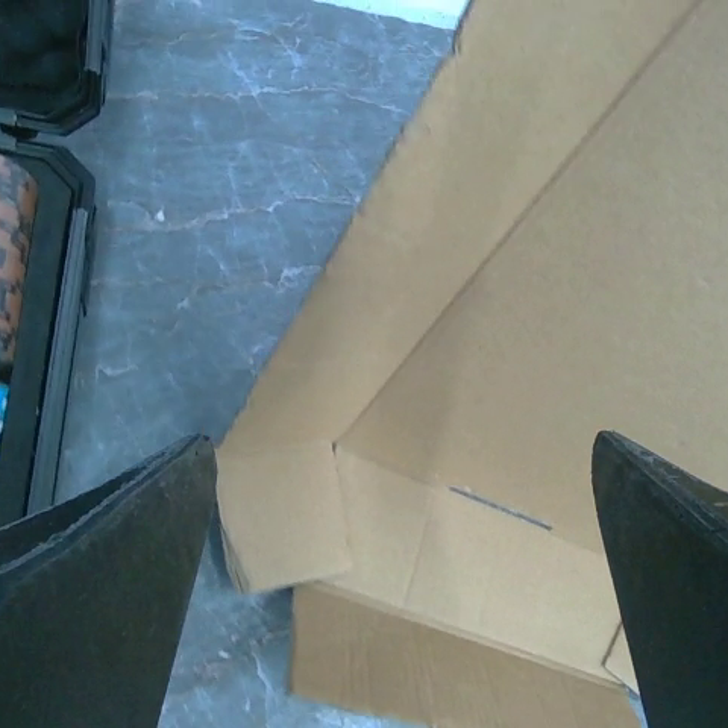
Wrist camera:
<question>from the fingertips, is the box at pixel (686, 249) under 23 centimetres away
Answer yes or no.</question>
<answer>yes</answer>
